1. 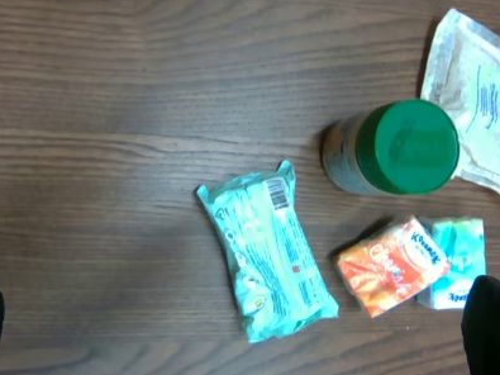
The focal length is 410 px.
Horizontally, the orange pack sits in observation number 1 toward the right.
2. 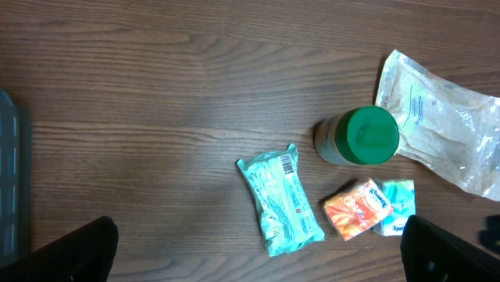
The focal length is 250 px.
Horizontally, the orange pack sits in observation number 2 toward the right.
